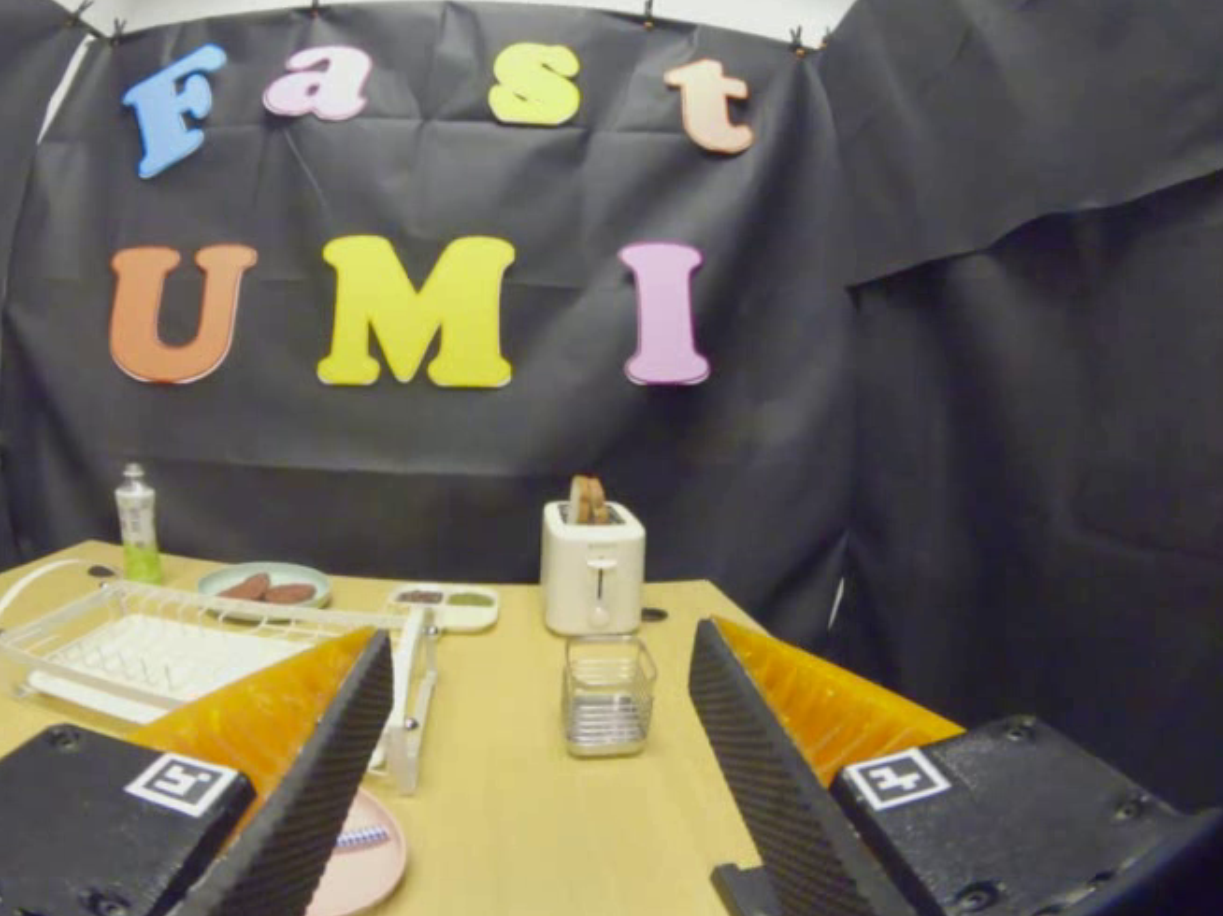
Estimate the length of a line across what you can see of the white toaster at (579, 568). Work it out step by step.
Actual size ≈ 12.7 cm
Edges: (543, 568), (644, 568)
Size in the image = 644 - 543 = 101 px
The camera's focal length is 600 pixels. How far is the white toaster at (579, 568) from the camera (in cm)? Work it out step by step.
Depth = focal length * actual size / size in the image = 600 * 12.7 / 101 = 75.4 cm
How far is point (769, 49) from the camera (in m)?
1.177
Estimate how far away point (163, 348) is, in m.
1.015
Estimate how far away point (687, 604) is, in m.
0.897
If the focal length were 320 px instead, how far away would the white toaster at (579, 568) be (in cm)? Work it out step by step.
Depth = focal length * actual size / size in the image = 320 * 12.7 / 101 = 40.2 cm
